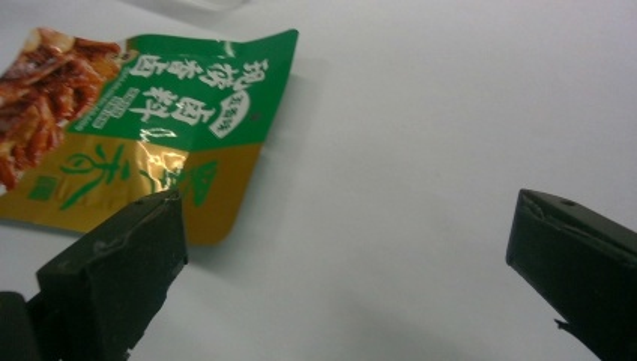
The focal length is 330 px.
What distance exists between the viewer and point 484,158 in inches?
7.75

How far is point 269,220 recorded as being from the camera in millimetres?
176

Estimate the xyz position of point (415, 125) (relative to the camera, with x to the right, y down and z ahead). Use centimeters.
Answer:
(6.4, -3.6, 21.4)

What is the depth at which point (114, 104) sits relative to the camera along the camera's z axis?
0.694 feet

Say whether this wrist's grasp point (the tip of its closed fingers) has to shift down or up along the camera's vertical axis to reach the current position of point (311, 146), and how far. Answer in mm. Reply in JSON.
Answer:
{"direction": "up", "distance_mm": 28}

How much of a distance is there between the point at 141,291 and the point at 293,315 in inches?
3.64

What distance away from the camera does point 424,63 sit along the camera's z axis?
0.831ft

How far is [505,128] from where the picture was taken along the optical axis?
0.693ft

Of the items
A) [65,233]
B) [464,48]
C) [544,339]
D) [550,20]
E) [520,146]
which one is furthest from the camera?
[550,20]

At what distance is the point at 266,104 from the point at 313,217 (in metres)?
0.072

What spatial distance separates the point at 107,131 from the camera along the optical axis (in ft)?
0.652

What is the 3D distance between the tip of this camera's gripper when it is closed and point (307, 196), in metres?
0.074

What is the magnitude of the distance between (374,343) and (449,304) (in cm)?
3.9

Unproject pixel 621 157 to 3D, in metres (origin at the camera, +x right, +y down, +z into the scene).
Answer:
(0.182, -0.014, 0.195)

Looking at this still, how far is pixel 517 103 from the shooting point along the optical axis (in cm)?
22.5

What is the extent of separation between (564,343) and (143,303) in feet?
0.539

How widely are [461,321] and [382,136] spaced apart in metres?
0.114

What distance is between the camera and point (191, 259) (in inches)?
6.47

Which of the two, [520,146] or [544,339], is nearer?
[544,339]

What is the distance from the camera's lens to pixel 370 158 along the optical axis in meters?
0.199

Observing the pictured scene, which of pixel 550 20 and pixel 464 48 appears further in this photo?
pixel 550 20

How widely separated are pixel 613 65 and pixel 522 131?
11.5 centimetres

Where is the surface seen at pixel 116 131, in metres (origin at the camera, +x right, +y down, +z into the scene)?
(-0.123, -0.030, 0.199)

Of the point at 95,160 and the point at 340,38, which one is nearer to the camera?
the point at 95,160

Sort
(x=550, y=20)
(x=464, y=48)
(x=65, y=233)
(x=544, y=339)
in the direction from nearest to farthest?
(x=544, y=339) → (x=65, y=233) → (x=464, y=48) → (x=550, y=20)

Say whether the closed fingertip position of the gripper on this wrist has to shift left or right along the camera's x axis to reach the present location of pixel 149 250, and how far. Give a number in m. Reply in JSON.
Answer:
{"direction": "left", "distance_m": 0.045}

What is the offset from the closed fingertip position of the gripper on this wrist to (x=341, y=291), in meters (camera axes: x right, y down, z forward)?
(0.002, 0.046, 0.041)
